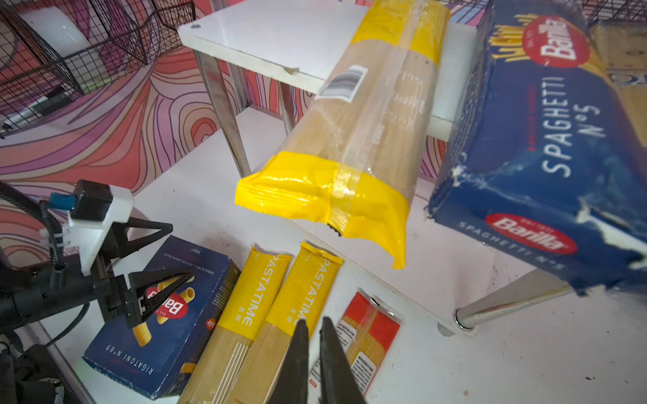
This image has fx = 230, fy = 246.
Query: Check whether the distance from the camera to the surface at (538, 373) is below 85 cm.
Result: yes
Query: Check whether the distance from the camera to the surface at (338, 263) is below 70 cm.
Result: yes
Query: Check whether the distance from the camera to the surface at (272, 310) is below 90 cm.
Result: yes
Query: Check whether the distance from the camera to the surface at (321, 381) is below 10 cm.
Result: yes
Query: Check whether the distance from the camera to the surface at (85, 280) is below 16 cm.
Result: no
Query: Check whether the distance from the camera to the surface at (428, 26) is below 30 cm.
Result: yes
